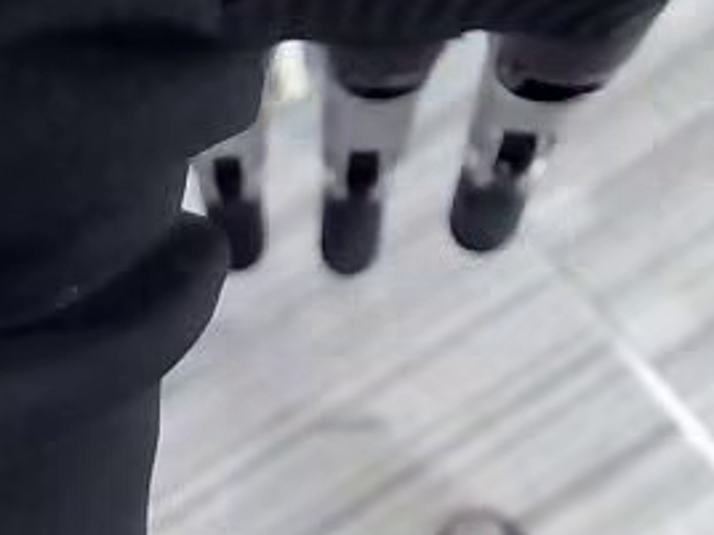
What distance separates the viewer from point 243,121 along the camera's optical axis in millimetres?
70

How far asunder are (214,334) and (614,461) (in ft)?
1.024

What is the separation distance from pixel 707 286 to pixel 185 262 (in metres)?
0.618

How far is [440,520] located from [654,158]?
1.062 feet

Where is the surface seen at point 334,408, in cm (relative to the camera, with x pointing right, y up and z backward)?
(-1.8, -10.8, -61.6)

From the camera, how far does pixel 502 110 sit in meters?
0.143

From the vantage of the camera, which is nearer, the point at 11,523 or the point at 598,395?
the point at 11,523

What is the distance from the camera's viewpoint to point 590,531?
58.2 cm

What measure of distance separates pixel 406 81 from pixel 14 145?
10.0cm

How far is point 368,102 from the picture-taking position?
0.147m

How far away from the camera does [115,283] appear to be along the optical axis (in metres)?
0.062

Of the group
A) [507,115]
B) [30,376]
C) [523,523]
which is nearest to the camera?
[30,376]

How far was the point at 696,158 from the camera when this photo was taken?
0.647 metres

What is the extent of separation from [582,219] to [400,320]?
16.1 cm

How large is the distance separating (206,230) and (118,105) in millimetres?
20

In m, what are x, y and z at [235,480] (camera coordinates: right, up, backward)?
(-0.093, -0.163, -0.607)

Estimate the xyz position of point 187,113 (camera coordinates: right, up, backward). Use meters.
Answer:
(-0.013, 0.012, -0.059)

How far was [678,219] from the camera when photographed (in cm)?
63.6

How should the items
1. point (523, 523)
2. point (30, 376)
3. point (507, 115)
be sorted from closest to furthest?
point (30, 376), point (507, 115), point (523, 523)

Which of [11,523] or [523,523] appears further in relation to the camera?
[523,523]

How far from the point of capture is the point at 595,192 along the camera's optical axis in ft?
2.120

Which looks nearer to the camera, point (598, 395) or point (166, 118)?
point (166, 118)

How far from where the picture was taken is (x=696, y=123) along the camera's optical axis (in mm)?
654
